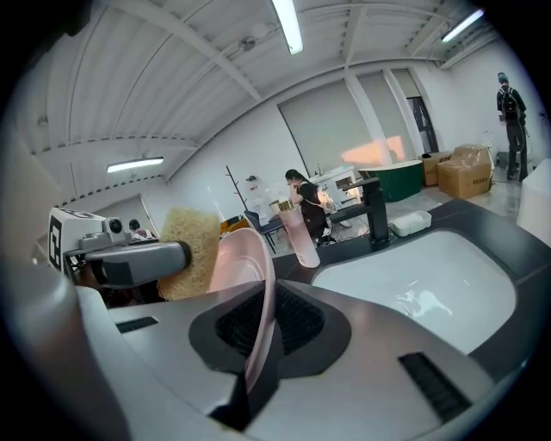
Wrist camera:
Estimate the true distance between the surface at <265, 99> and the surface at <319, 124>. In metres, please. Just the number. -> 1.24
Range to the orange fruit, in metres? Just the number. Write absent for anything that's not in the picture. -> absent
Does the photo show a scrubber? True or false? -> True.
